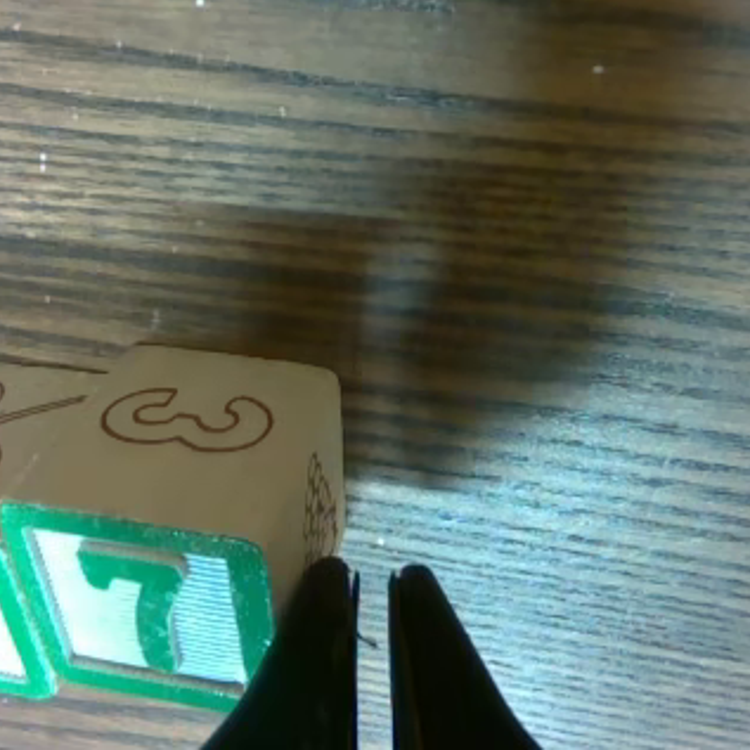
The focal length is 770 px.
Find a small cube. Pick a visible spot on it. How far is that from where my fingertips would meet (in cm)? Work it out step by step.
Where the fingertips would meet: at (391, 603), depth ≈ 9.5 cm
Small cube: at (171, 516), depth ≈ 7.9 cm
Forward = object depth − fingertip depth = 7.9 − 9.5 = -1.6 cm
Right of the fingertips ≈ -2.3 cm
Down from the fingertips ≈ -1.5 cm
Distance = √(forward² + right² + down²) = √((-1.6)² + (-2.3)² + (-1.5)²) = 3.2 cm
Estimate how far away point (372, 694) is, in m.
0.133
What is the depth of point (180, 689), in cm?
8.9
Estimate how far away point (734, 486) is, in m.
0.097
